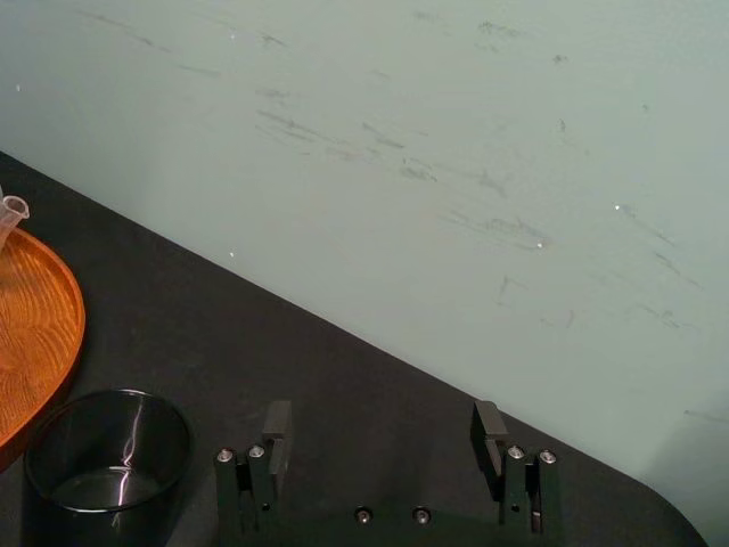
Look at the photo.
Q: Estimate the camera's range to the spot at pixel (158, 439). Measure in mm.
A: 233 mm.
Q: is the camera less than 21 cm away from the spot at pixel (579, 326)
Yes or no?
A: No.
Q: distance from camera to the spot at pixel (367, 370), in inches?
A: 15.9 in.
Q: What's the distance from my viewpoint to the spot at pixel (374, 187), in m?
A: 0.400 m.
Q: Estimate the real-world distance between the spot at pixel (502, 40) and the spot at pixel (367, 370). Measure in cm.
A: 28.8 cm.
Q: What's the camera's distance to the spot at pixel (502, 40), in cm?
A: 33.1 cm.
